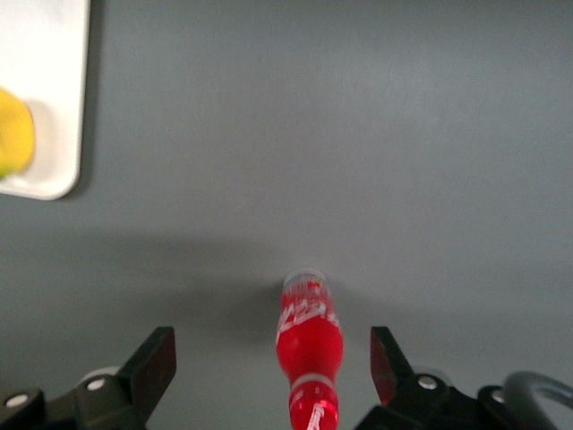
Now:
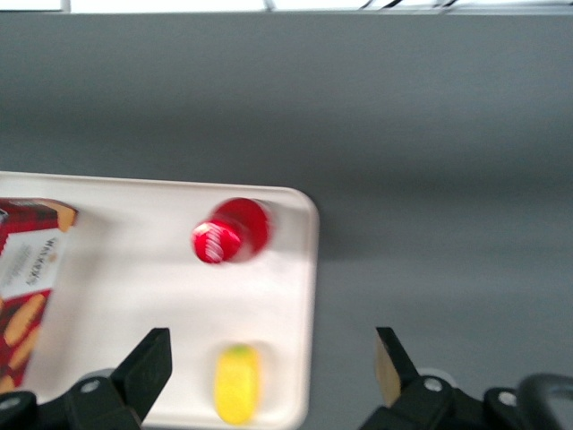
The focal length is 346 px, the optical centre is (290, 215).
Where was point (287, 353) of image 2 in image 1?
[65, 116]
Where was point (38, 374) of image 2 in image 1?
out of view
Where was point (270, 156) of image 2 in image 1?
out of view
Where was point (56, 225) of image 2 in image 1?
out of view
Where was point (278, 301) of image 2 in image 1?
[56, 53]
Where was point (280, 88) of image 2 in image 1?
out of view
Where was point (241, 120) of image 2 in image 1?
out of view
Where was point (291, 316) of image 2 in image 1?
[70, 73]
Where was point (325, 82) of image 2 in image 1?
out of view
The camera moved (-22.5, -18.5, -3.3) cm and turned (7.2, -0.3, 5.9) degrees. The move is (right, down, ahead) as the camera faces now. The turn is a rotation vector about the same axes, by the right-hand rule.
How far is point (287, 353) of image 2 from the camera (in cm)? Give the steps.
In image 1: (65, 116)
Lens distortion: small
Without the rotation = (65, 116) rotated by (-7.2, 0.3, -5.9) degrees = (66, 184)
Parallax in x = 66 - 287 = -221 px
Pixels from centre = 66 - 290 = -224 px
Depth = (focal length · move right - pixels from centre · move ahead) / parallax = (346 · (-22.5) - (-224) · (-3.3)) / (-221) = (-7785 - 739.2) / (-221) = -8524.2 / (-221) = 38.6 cm
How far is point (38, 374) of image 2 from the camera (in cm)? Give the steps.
In image 1: out of view, so can't triangulate
Depth by eye ≈ 38.4 cm
